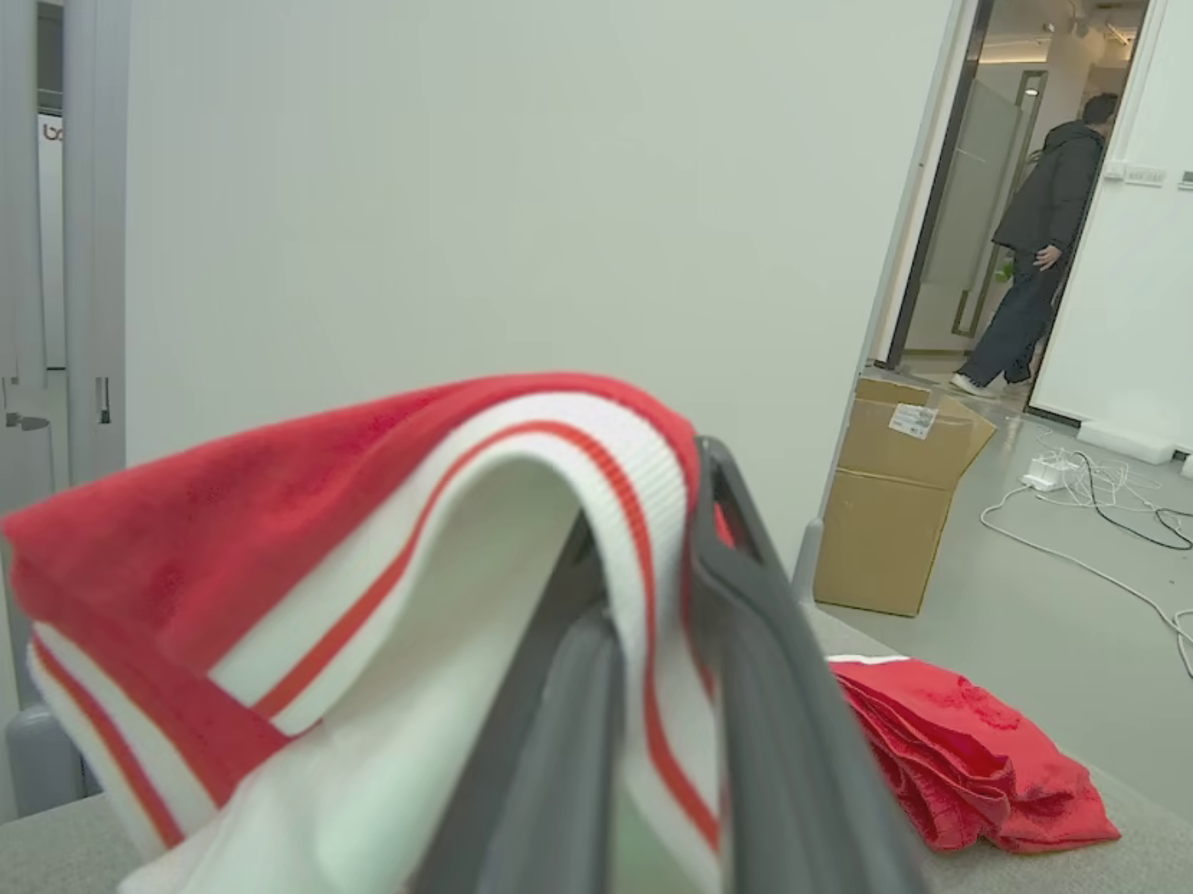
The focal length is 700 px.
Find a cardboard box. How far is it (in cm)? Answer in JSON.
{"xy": [915, 436], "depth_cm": 159.1}
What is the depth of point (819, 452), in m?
1.13
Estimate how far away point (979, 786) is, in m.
0.39
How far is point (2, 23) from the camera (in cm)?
40.4
